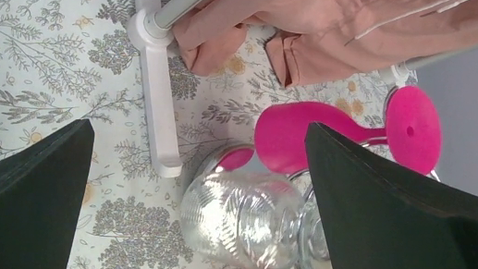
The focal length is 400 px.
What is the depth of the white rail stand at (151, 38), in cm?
51.3
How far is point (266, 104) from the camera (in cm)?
59.6
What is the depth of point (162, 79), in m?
0.49
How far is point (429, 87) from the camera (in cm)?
87.7
